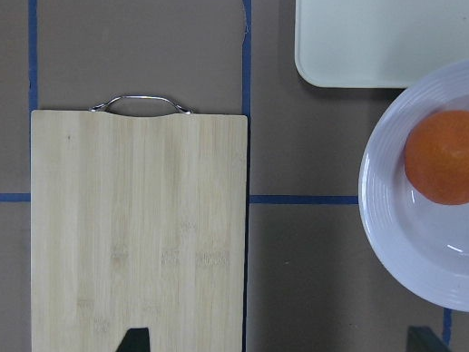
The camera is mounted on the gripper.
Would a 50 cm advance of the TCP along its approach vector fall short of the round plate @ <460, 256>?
no

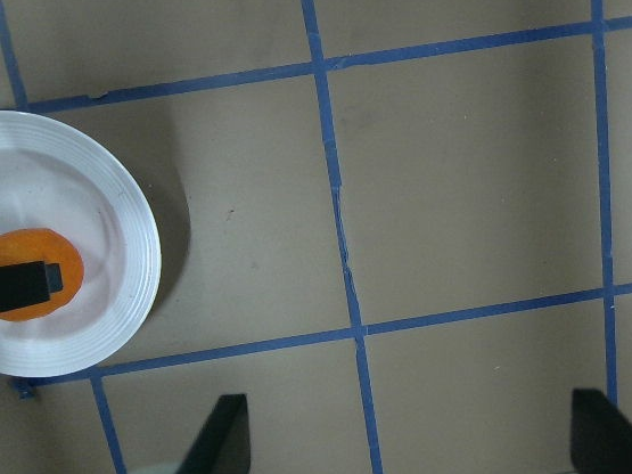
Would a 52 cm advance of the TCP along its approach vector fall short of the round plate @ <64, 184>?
no

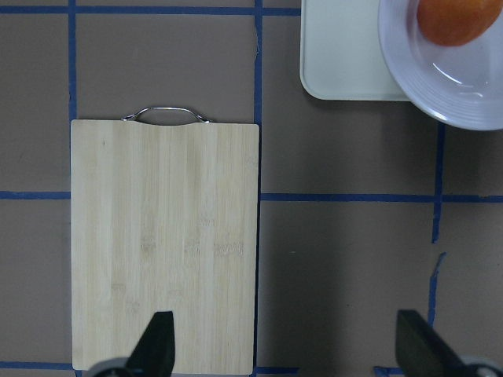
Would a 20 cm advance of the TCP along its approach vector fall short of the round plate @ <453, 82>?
yes

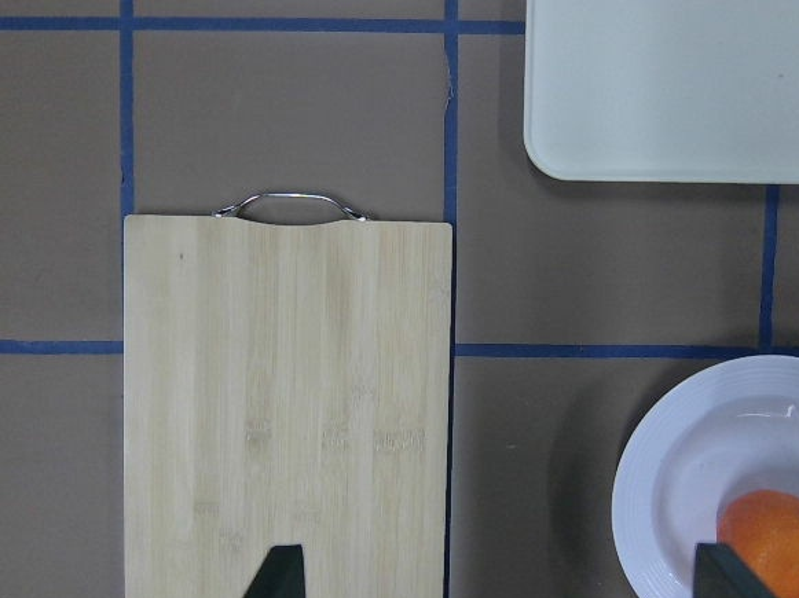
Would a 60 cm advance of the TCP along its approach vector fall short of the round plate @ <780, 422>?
no

